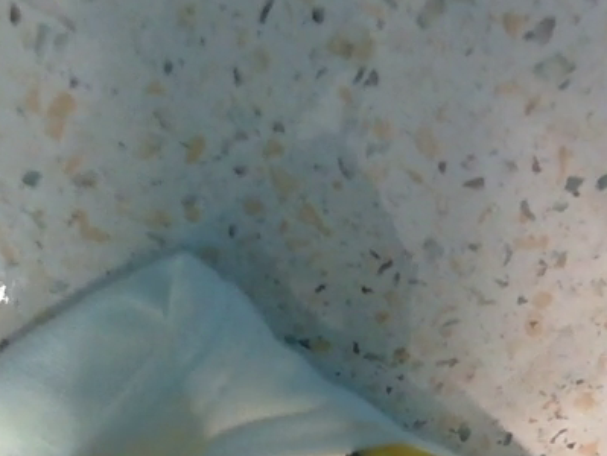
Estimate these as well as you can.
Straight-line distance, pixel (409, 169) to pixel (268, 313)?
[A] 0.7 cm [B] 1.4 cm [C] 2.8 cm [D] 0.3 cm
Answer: [C]
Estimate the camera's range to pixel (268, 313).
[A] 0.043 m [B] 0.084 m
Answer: [B]
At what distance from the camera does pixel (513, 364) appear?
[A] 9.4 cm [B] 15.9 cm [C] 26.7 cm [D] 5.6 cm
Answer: [A]
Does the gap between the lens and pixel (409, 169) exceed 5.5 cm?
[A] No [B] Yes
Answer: [B]
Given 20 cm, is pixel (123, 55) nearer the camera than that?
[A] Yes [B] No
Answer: [A]
